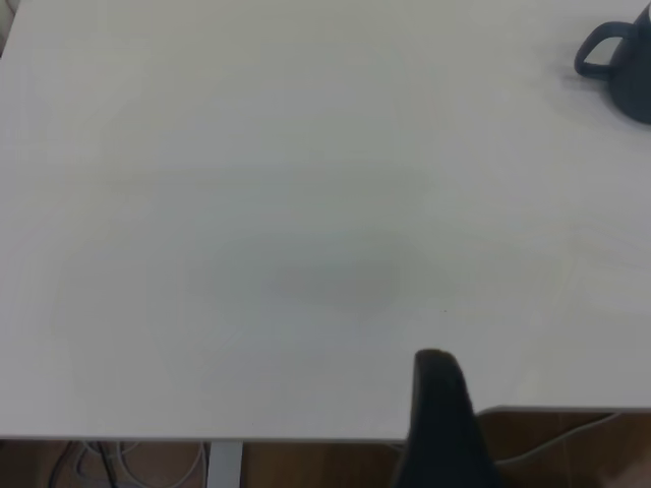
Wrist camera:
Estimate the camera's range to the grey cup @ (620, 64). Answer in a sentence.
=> I'd say 54.9 centimeters.
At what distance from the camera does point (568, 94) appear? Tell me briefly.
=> About 58.1 centimeters.
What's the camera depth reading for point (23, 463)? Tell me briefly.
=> Approximately 118.0 centimeters.
